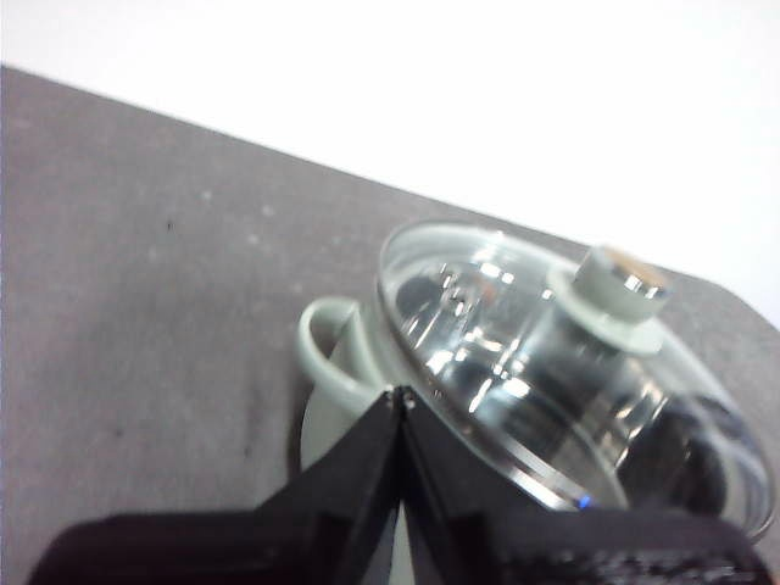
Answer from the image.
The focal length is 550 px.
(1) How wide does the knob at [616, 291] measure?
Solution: The knob at [616, 291] has a width of 4.3 cm.
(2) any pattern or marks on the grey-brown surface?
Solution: Mottled, with small light and dark specks
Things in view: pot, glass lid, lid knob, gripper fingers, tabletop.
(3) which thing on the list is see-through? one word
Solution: Lid
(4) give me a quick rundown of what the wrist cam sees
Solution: A pale green pot with a clear lid sits on a dull grey-brown surface, tilted in the frame. Dark gripper fingers come in from the bottom edge, in front of the pot. The background past the surface is plain bright white.
